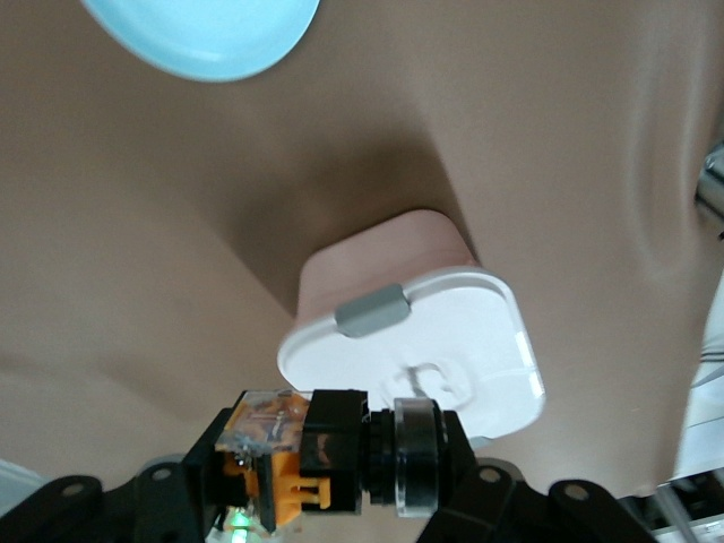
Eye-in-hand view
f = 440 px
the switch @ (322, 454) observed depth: 11.9 cm
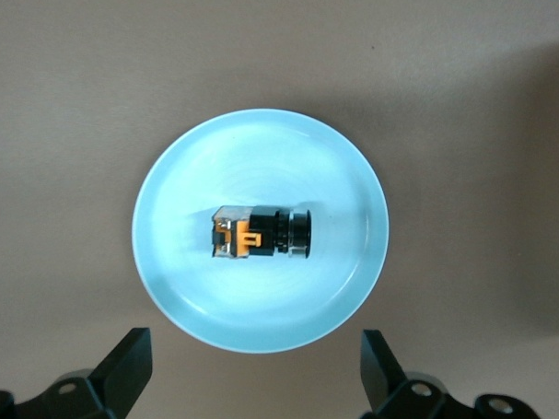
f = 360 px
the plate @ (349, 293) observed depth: 28.3 cm
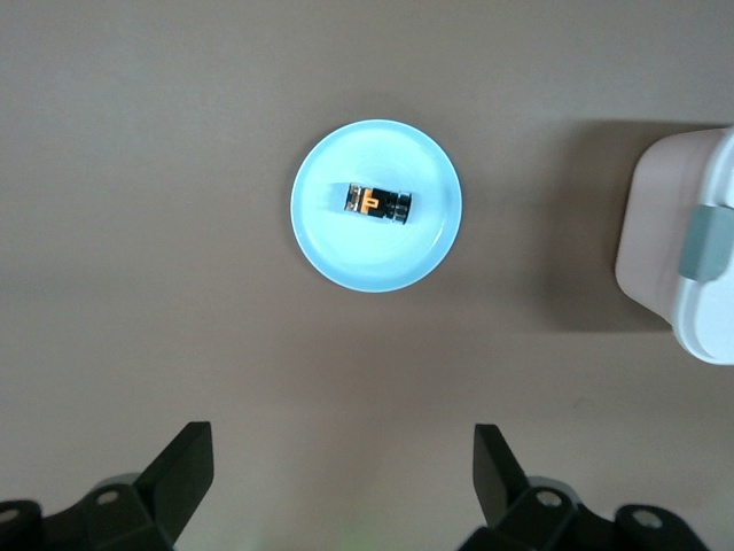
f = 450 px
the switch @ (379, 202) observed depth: 45.6 cm
